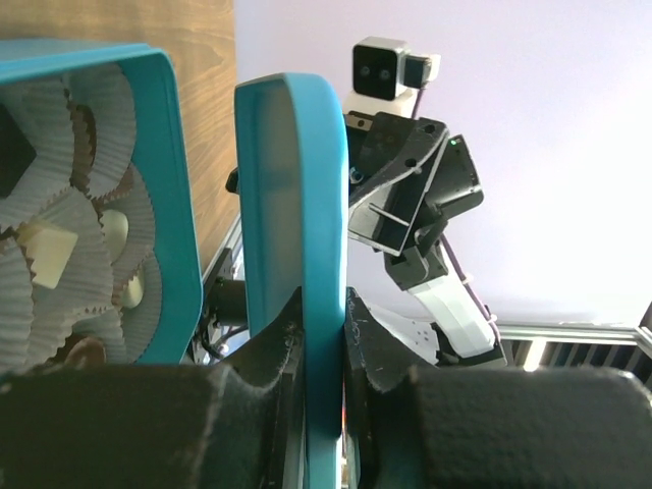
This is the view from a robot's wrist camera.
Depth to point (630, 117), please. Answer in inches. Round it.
27 inches or so.
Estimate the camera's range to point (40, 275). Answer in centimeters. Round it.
The camera is 17 centimeters from point (40, 275).
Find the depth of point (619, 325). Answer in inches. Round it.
Looks like 35 inches.
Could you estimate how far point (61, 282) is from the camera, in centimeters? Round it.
Around 19 centimeters.
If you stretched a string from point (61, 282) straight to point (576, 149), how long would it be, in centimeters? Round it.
I get 82 centimeters.
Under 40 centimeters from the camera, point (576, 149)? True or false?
false
